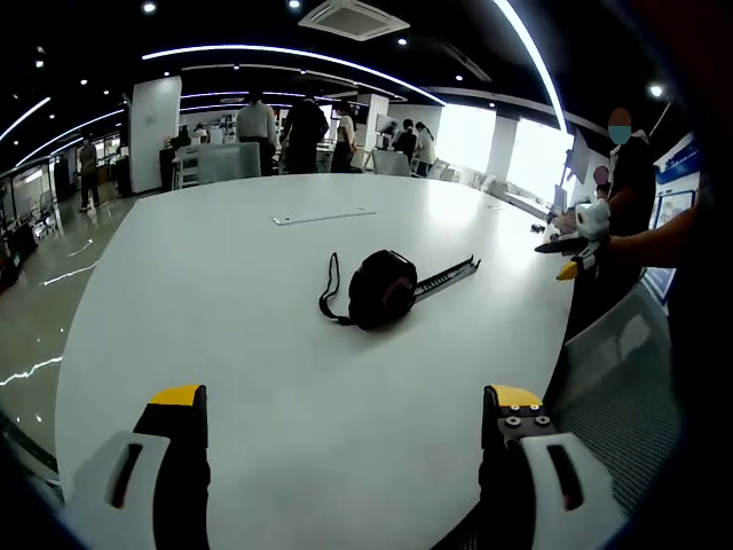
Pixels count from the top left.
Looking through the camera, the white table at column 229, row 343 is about 23 cm away.
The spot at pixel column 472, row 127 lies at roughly 502 cm from the camera.
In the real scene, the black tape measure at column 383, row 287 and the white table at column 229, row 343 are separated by 18 cm, point to point.
